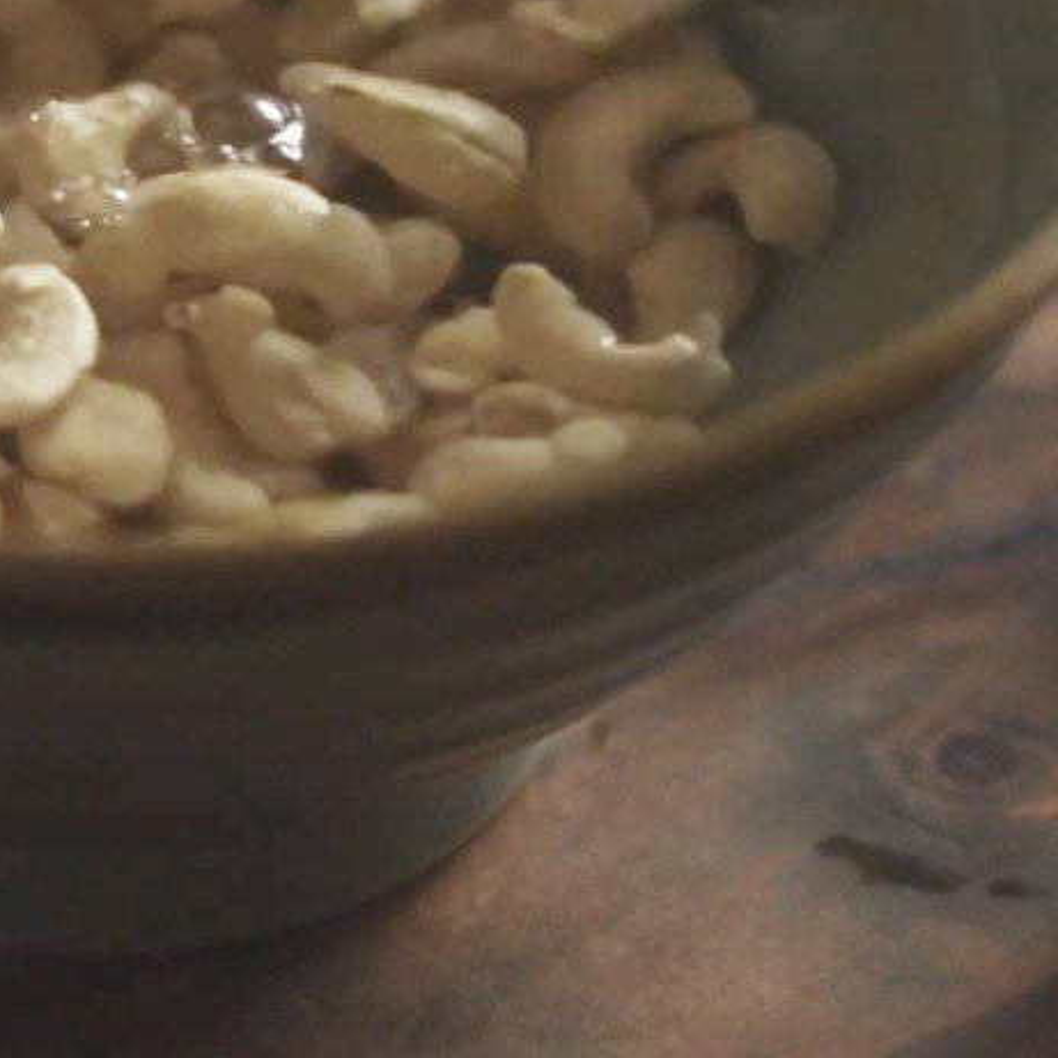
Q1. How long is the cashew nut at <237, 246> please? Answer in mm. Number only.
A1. 27

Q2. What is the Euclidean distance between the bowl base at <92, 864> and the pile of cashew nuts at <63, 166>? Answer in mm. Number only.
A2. 71

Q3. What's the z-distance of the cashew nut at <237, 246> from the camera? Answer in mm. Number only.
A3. 381

